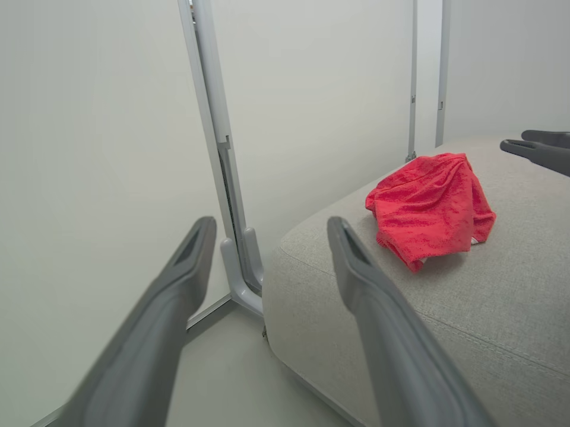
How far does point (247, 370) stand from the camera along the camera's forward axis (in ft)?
2.253

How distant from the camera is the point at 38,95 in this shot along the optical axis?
1.450ft

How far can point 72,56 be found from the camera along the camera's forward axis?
1.515 feet

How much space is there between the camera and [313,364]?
0.474 meters

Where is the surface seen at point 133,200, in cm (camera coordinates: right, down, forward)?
(-30.9, -2.6, 58.5)

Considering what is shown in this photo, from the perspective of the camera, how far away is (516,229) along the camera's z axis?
400 millimetres

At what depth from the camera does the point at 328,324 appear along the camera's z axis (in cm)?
41.8

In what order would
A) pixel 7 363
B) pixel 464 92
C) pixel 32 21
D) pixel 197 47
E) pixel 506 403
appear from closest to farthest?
pixel 506 403, pixel 32 21, pixel 7 363, pixel 197 47, pixel 464 92

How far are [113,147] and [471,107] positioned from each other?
122.0cm

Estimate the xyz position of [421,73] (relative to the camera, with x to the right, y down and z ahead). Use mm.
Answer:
(581, -597, 1214)

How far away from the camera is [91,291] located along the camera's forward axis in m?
0.564

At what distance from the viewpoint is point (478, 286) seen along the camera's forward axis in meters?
0.331

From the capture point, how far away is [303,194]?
0.972 meters

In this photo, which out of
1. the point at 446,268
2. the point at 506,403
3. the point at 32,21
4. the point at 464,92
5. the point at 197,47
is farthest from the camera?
the point at 464,92

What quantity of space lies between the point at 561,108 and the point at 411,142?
23.24 inches

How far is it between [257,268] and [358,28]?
87.9 centimetres

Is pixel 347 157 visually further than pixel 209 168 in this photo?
Yes

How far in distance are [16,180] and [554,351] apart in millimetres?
727

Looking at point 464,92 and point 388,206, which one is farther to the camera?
point 464,92

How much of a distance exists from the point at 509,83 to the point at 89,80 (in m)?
1.244

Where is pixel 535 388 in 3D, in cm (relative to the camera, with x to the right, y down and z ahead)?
(22.6, 15.8, 25.7)

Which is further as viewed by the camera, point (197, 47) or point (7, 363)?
point (197, 47)

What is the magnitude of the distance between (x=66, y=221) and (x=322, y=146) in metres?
0.747
